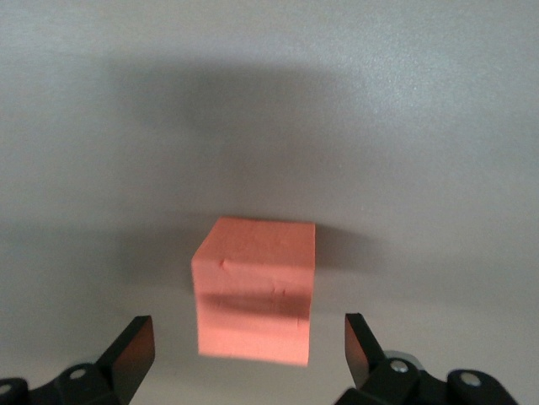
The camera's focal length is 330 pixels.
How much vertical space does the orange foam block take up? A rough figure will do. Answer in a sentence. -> The orange foam block rises 60 mm from the table.
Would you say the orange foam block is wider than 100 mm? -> no
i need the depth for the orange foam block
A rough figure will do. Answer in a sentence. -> From the viewpoint of this photo, the orange foam block is 168 mm away.
